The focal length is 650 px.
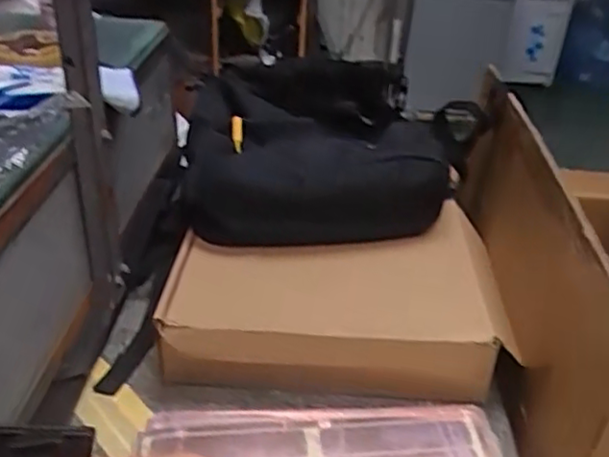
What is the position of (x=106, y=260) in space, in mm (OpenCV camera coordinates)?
(-200, 32, 656)

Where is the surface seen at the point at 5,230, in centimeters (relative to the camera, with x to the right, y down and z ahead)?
(-22.5, 0.2, 49.0)

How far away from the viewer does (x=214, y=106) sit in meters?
0.888

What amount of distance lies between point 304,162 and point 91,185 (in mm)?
250

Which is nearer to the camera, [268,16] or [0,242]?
[0,242]

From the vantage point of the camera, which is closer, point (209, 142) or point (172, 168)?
point (209, 142)

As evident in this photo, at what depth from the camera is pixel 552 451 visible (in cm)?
55.7

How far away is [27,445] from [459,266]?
49.0 centimetres

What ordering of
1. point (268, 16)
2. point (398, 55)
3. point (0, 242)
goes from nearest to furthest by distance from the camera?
point (0, 242)
point (268, 16)
point (398, 55)

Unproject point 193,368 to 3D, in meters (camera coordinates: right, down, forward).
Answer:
(-0.108, 0.136, 0.635)

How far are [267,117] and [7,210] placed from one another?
0.454 metres

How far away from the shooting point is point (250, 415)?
2.018 feet

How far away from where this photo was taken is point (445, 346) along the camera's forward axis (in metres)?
0.614

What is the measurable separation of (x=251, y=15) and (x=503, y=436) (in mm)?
1770

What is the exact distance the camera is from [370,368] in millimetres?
623

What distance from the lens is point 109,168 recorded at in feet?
2.065

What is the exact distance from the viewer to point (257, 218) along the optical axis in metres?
0.722

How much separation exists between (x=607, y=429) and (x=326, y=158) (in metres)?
0.404

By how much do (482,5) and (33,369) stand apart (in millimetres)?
2383

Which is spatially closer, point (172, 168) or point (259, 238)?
point (259, 238)

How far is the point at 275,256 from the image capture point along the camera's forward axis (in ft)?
2.383

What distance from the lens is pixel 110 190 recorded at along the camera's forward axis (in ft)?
2.081

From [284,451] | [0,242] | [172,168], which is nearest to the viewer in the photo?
[0,242]
